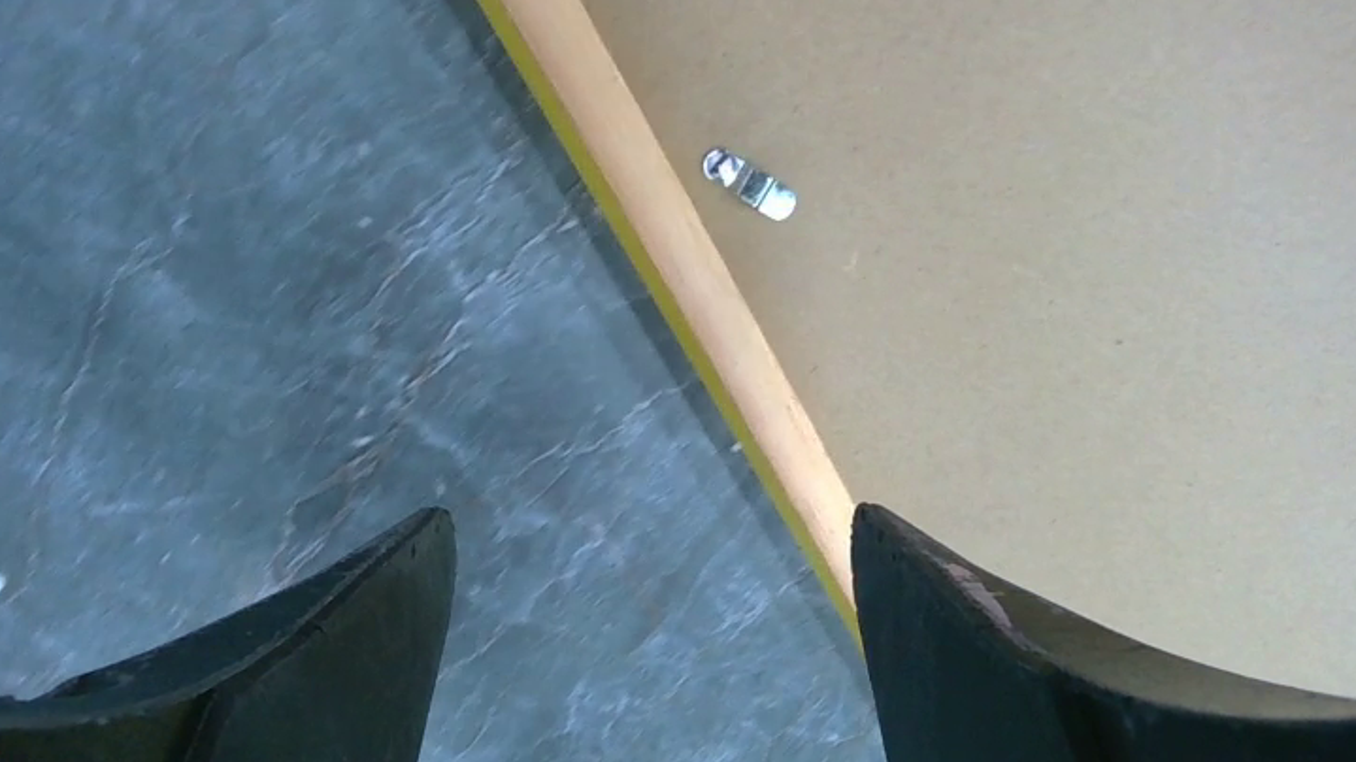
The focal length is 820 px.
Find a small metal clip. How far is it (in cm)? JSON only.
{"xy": [760, 191], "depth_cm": 20.1}
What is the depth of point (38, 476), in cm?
17.7
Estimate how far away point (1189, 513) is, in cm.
26.4
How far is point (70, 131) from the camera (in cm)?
16.5
